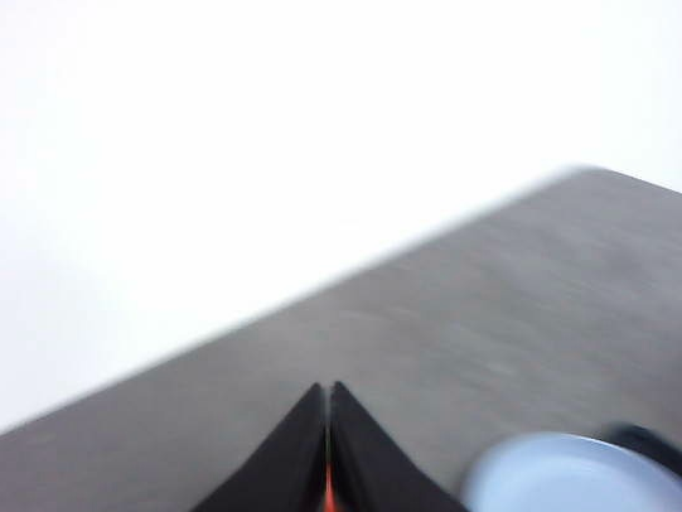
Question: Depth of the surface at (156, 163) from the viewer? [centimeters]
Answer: ~64.0cm.

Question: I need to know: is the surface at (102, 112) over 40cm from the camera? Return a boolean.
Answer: True

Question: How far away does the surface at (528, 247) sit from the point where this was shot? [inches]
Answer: ~35.7in.

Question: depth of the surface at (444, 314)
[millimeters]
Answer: ~784mm.

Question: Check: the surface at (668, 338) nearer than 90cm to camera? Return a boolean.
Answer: True

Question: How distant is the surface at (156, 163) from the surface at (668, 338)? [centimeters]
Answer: ~64.7cm.

